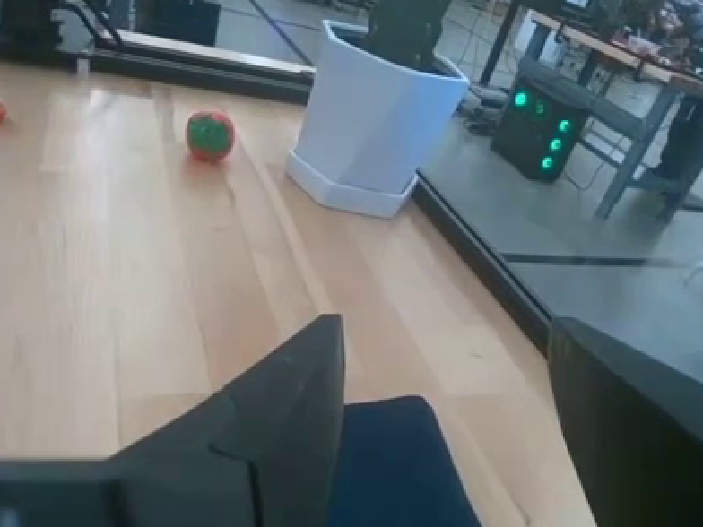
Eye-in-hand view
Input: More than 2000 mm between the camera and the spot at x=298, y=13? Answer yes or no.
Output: Yes.
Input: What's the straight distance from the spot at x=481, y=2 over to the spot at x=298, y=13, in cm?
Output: Straight line: 126.7 cm.
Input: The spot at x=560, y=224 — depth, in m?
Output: Somewhere near 2.873 m.
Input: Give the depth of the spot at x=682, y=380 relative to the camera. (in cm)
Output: Its depth is about 7.6 cm.
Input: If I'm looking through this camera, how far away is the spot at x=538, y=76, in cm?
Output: Around 345.1 cm.
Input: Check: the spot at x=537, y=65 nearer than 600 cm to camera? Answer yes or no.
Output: Yes.
